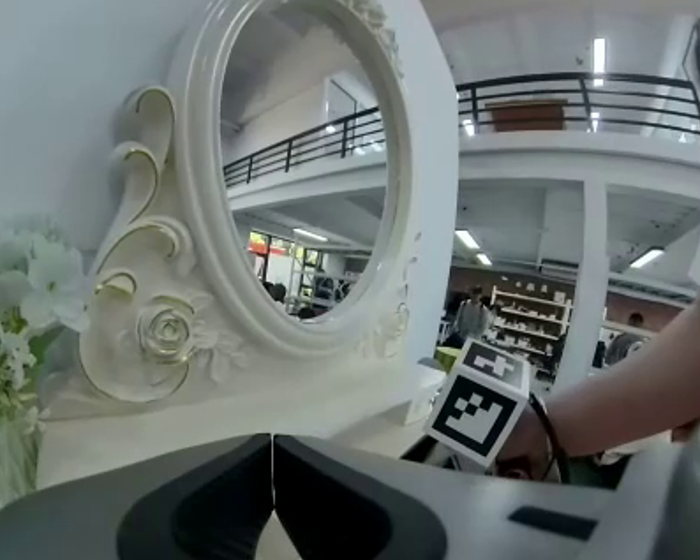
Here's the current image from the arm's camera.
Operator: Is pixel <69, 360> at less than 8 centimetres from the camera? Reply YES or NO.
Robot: NO.
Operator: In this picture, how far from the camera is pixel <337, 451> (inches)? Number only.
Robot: 3.4
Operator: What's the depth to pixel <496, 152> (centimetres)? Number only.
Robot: 262.2
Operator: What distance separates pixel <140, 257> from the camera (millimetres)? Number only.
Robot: 189
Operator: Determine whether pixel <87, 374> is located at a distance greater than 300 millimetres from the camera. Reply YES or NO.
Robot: NO.
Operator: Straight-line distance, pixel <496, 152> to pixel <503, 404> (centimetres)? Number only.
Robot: 313.1
